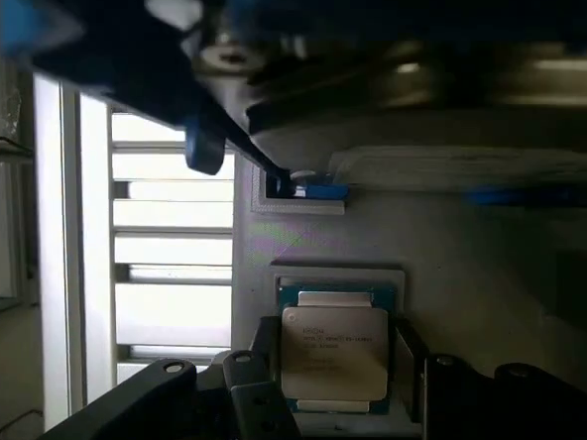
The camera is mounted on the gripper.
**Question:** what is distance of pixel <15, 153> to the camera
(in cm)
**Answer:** 40.6

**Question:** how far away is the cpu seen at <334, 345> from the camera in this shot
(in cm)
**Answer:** 13.7

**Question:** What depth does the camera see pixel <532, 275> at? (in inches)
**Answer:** 6.6

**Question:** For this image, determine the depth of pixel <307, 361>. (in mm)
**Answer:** 137

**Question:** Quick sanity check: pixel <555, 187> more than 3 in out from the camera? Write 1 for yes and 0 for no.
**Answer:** 1

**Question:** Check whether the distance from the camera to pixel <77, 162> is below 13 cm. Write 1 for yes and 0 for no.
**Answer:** 0

